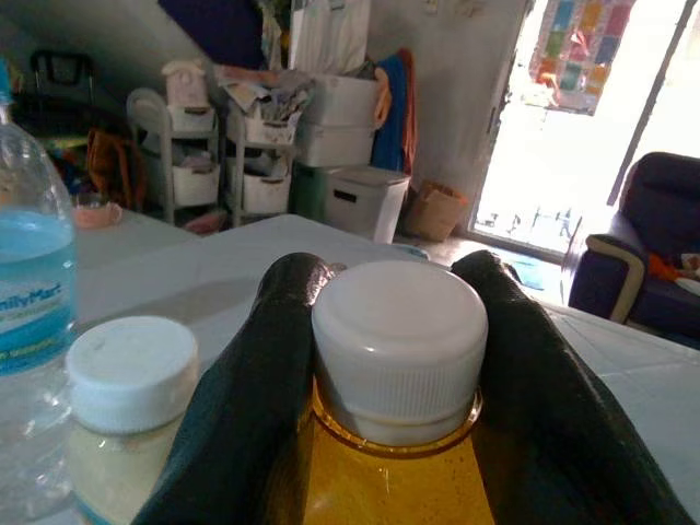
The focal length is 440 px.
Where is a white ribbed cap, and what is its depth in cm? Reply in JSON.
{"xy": [399, 327], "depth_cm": 6.4}
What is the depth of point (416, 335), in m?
0.062
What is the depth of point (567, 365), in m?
0.060
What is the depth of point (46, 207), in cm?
18.3
